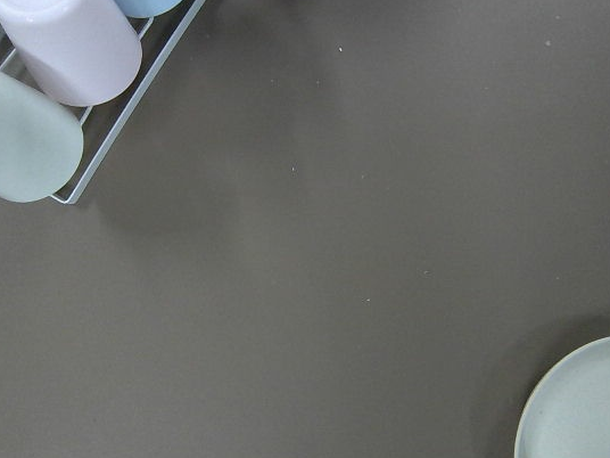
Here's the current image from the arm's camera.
The plate located at (607, 414) has a depth from the camera of 44.8 cm.
A straight line from the plate located at (607, 414) to the spot at (344, 334) would be 23.4 cm long.
The camera is separated from the spot at (307, 6) by 45.9 cm.
The z-distance from the camera to the spot at (344, 334) is 45.1 cm.
Measured from the camera, the spot at (96, 210) is 45.3 cm away.
The spot at (139, 260) and the spot at (307, 6) sit about 26.3 cm from each other.
Along the camera's viewing axis, the spot at (527, 304) is 45.3 cm out.
